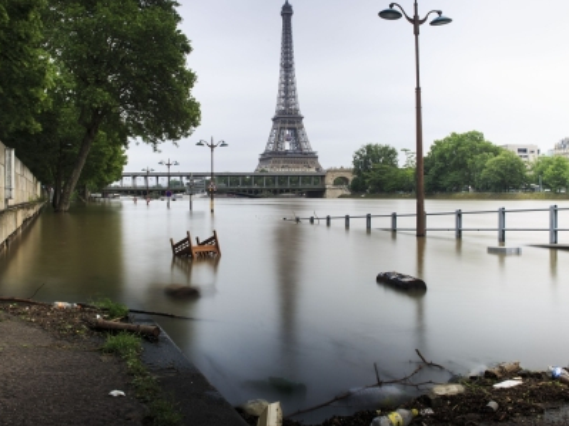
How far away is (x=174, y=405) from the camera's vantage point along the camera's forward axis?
12.0 feet

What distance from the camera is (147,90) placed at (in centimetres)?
3410

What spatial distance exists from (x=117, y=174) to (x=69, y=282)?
2752 inches

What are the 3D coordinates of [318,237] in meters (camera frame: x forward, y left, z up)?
(21.93, -1.23, -0.88)

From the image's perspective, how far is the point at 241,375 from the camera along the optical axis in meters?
5.51

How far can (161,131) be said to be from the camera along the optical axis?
37.6 metres

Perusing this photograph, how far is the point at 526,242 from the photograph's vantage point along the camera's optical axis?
59.3 ft

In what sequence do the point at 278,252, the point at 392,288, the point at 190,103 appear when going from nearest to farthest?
the point at 392,288, the point at 278,252, the point at 190,103

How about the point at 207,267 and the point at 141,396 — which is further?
the point at 207,267

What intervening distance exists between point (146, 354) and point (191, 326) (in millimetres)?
2226

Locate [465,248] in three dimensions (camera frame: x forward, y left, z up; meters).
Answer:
(16.84, -4.98, -0.97)

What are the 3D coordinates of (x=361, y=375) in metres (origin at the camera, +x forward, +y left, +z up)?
(5.57, -0.70, -1.49)

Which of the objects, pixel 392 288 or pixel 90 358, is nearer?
pixel 90 358

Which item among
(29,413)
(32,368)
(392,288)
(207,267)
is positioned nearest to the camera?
(29,413)

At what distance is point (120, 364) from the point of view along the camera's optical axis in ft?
15.3

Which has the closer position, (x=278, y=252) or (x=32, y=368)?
(x=32, y=368)

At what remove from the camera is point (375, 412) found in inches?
181

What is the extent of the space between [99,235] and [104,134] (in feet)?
85.0

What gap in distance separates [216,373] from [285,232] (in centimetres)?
1853

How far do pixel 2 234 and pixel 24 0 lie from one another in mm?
5600

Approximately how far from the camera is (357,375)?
5568mm

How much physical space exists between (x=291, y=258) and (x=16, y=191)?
34.2 ft

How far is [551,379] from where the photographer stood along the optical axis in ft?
17.3
